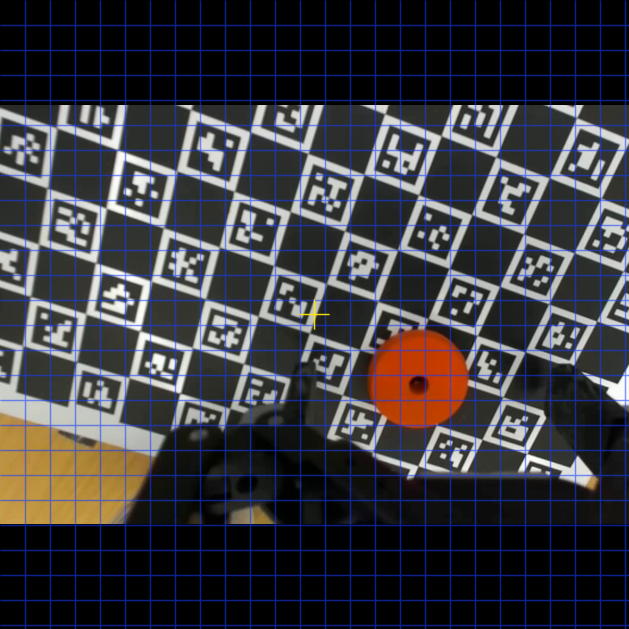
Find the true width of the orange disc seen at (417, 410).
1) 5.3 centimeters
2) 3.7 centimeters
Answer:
2
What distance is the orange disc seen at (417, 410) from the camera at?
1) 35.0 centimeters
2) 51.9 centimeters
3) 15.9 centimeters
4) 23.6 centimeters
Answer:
3
